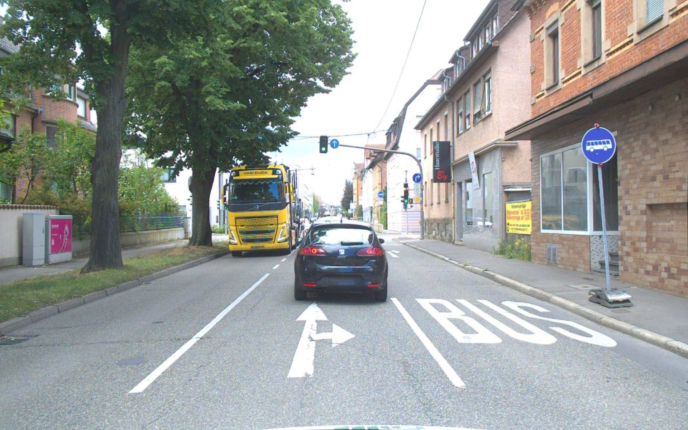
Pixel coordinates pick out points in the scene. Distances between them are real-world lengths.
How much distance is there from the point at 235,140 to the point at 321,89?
461cm

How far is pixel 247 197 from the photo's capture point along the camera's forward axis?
2515 centimetres

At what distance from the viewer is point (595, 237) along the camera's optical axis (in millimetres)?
13855

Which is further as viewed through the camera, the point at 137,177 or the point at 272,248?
the point at 137,177

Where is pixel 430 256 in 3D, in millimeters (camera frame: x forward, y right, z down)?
(23681, 3323, 1733)

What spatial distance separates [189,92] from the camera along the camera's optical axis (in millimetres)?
23936

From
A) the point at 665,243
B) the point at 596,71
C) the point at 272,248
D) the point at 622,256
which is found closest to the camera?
the point at 665,243

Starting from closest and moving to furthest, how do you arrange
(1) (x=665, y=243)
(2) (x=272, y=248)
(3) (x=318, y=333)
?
(3) (x=318, y=333), (1) (x=665, y=243), (2) (x=272, y=248)

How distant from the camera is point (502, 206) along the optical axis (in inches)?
840

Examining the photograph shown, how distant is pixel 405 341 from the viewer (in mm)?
7224

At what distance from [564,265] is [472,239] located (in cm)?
1002

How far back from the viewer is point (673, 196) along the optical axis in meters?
10.5

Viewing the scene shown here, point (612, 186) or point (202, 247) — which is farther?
point (202, 247)

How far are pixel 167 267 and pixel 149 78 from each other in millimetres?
10066

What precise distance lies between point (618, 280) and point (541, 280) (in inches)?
63.0

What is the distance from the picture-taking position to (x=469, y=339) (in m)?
7.43

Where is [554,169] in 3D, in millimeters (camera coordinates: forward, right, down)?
(16716, 5919, -1148)

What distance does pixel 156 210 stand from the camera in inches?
1315

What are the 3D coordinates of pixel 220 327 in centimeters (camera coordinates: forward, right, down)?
(835, -187, 160)

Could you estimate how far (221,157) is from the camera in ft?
90.3

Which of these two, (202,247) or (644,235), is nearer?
(644,235)

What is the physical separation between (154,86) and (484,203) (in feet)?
44.6

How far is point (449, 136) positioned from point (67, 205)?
60.1 feet
